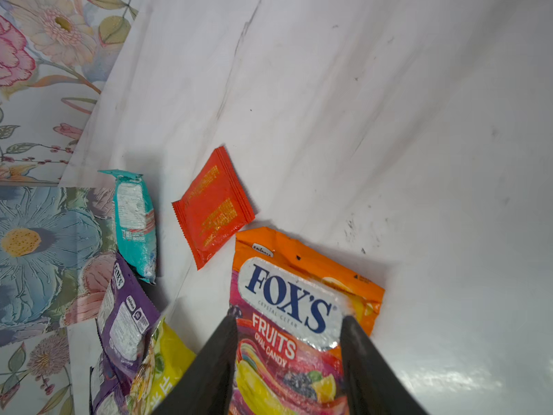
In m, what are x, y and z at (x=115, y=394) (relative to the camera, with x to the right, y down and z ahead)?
(-0.248, 0.270, 0.384)

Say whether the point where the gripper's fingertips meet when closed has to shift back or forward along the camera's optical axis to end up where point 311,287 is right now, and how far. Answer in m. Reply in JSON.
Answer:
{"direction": "forward", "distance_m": 0.070}

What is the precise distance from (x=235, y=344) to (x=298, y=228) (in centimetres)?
10.9

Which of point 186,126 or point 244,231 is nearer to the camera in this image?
point 244,231

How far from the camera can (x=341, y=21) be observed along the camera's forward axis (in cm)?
16.5

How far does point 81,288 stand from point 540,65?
56.0cm

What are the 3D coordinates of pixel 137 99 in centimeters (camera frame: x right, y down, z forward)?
(-22.5, -16.5, 38.0)

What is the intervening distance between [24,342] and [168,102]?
747 millimetres

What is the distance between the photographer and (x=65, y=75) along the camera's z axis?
48.3 cm

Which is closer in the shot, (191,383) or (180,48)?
(191,383)

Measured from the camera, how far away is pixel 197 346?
285 mm

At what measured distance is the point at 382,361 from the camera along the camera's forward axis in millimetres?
69

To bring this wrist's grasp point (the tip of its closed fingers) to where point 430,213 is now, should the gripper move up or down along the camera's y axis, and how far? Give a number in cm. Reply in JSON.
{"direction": "up", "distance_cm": 4.3}

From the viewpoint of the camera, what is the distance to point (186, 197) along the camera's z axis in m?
0.271

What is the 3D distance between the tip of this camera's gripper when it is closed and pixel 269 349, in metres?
0.094

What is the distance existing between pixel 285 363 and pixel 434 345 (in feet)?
0.311

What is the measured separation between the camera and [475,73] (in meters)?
0.119

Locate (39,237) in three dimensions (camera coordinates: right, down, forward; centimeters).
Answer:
(-34.6, 4.1, 35.6)

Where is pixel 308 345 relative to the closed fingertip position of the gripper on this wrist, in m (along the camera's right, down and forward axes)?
(0.019, 0.039, 0.061)

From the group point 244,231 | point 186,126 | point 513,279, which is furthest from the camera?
point 186,126

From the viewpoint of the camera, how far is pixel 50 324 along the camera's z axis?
374mm

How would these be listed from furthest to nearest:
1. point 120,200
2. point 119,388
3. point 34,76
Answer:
point 34,76 > point 119,388 > point 120,200

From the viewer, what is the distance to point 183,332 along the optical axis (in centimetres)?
30.4

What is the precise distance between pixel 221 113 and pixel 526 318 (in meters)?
0.273

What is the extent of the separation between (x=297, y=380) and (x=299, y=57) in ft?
0.748

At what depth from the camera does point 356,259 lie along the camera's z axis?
0.164 meters

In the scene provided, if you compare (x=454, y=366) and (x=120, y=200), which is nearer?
(x=454, y=366)
